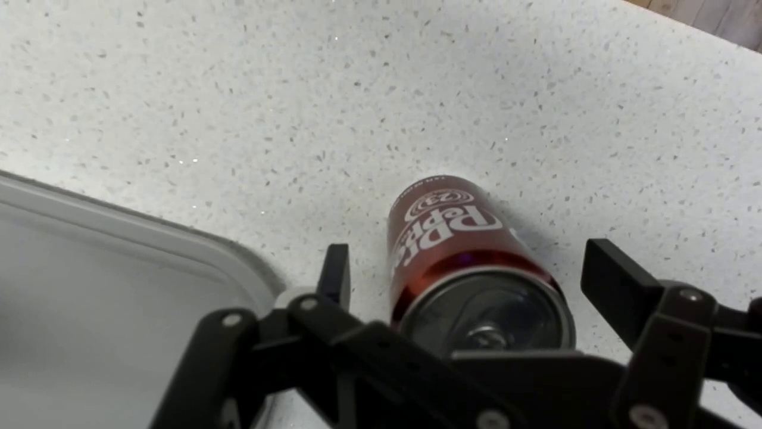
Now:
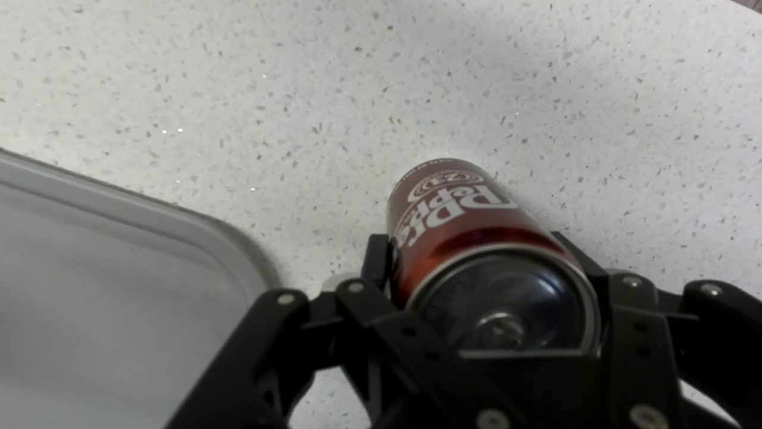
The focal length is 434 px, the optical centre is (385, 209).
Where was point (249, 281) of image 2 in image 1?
[259, 296]
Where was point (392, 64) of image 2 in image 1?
[388, 97]
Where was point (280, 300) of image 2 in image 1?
on the gripper
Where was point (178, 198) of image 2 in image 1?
[194, 222]
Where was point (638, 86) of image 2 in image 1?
[619, 111]
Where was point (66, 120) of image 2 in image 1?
[92, 153]
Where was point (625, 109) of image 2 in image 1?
[608, 133]
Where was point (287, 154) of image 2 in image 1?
[294, 180]
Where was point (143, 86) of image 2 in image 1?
[161, 121]
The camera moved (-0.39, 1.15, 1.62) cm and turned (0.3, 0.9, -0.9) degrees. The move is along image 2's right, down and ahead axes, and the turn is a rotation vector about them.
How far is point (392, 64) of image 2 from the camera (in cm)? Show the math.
Same point in image 1: (388, 97)
Lens distortion: small
Corrected for the turn = (388, 97) rotated by (-0.3, -0.9, 0.9) degrees = (383, 99)
Shift in y = 99 − 64 = 35 px
Pixels from centre = 99 − 209 = -110 px
Depth = (focal length × move down − pixels from centre × move ahead) ÷ shift = (434 × 1.15 − (-110) × 1.62) ÷ 35 = (499.1 − (-178.2)) ÷ 35 = 677.3 ÷ 35 = 19.4 cm
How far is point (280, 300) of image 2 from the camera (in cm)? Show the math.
Same point in image 1: it moves with the camera, so can't triangulate
Depth ≈ 11.7 cm
